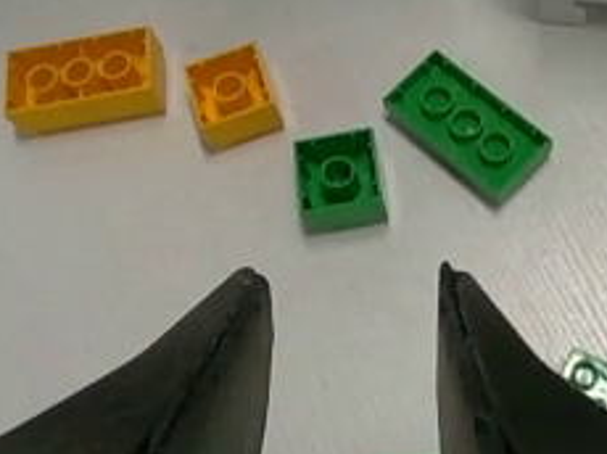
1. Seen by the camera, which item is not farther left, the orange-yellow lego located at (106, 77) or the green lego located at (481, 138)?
the green lego
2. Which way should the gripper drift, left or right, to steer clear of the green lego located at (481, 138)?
left
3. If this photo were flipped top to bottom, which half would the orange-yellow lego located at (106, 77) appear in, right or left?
left
